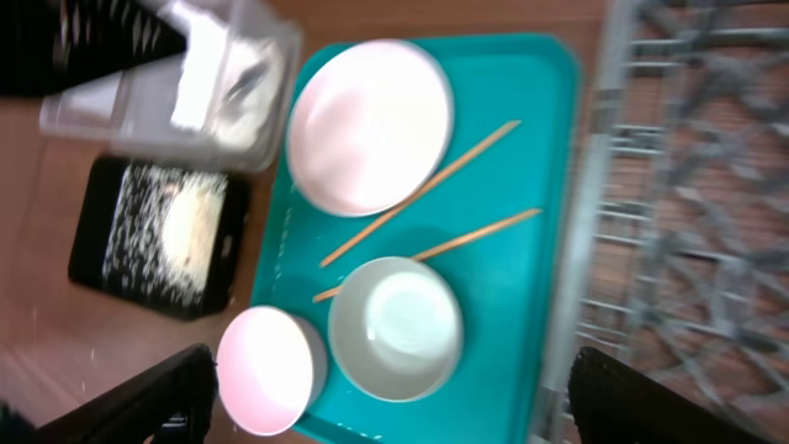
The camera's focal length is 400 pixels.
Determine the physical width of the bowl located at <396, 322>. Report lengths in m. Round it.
Somewhere near 0.12 m.
